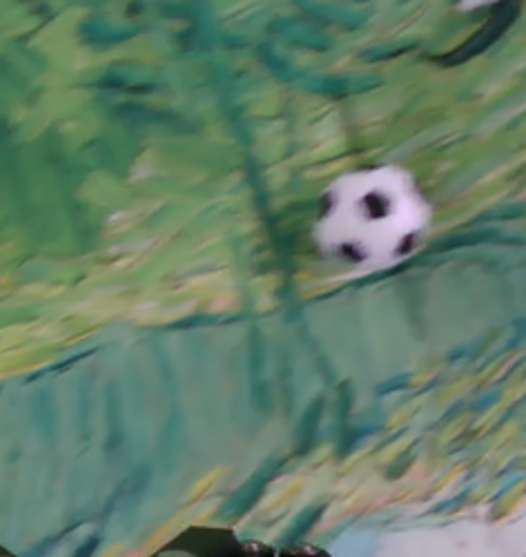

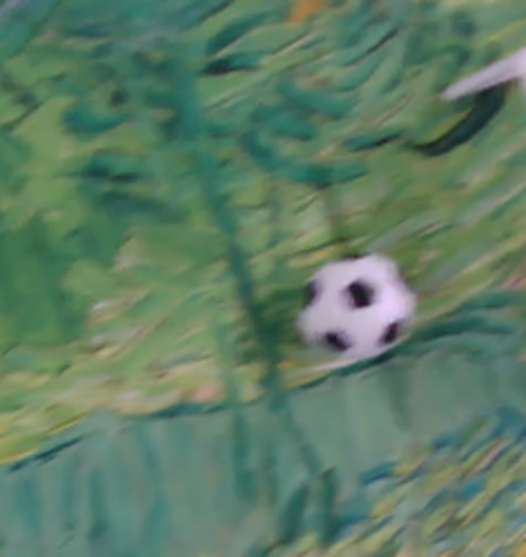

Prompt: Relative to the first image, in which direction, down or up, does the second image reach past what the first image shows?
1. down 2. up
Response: 2.

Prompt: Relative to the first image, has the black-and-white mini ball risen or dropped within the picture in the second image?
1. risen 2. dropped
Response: 2.

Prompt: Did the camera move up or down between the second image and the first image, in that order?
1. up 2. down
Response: 2.

